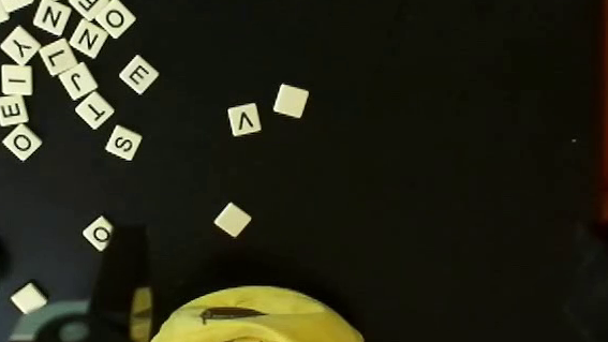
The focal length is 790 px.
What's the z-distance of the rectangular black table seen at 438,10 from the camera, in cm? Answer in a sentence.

From the viewpoint of this photo, the rectangular black table seen at 438,10 is 50.5cm away.

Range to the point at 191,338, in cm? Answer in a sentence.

From where the picture was taken, the point at 191,338 is about 51.0cm away.

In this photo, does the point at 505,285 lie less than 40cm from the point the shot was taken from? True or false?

false

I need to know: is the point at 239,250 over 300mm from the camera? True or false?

true

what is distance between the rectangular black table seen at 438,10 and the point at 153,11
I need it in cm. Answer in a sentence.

The direct distance between the rectangular black table seen at 438,10 and the point at 153,11 works out to 17.9cm.

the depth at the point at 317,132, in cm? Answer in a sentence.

Relative to the camera, the point at 317,132 sits at a depth of 52.6cm.

